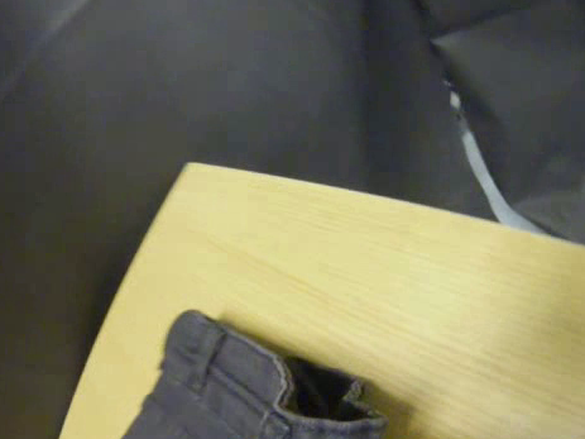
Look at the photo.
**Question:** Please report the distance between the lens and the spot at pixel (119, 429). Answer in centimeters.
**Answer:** 28.8

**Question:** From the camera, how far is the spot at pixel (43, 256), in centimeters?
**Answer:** 33.5

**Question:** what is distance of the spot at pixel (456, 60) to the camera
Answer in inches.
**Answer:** 22.4

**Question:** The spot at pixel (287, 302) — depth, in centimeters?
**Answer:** 24.2

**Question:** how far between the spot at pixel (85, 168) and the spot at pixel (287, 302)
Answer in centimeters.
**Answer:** 24.9

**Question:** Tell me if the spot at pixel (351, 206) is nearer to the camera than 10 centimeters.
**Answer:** no

